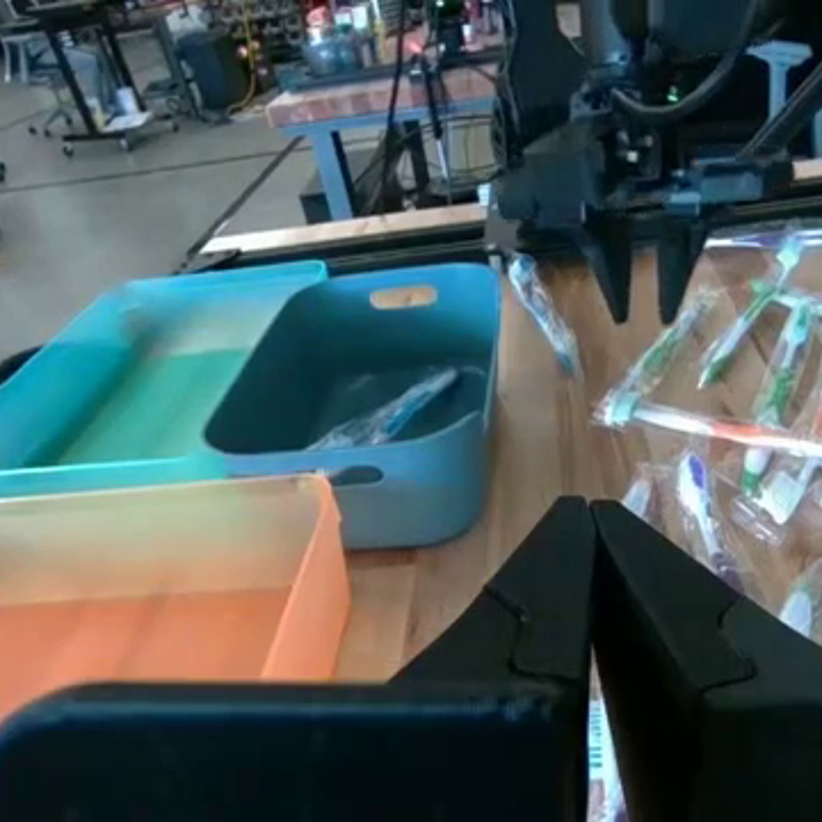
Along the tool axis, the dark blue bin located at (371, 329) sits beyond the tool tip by 0.421 meters.
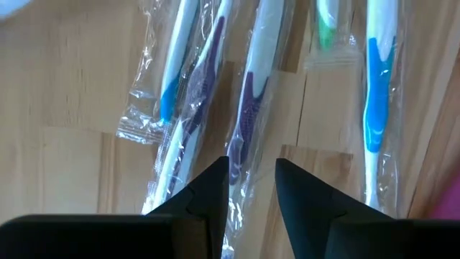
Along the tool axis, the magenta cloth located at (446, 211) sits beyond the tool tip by 0.015 meters.
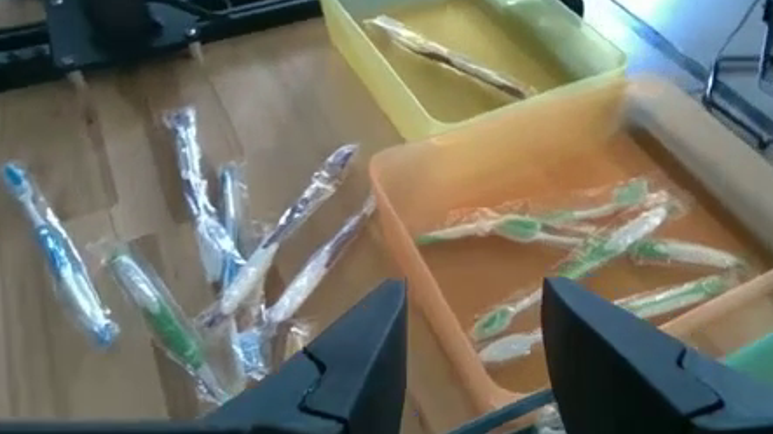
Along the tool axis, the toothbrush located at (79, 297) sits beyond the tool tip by 0.213 meters.
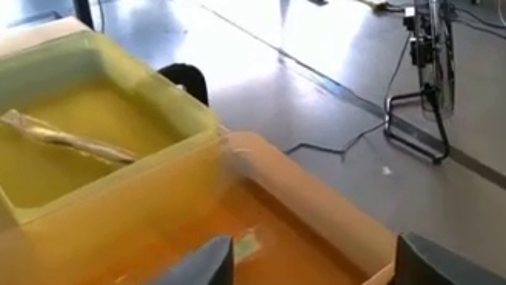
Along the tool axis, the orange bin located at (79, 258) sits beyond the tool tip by 0.238 meters.
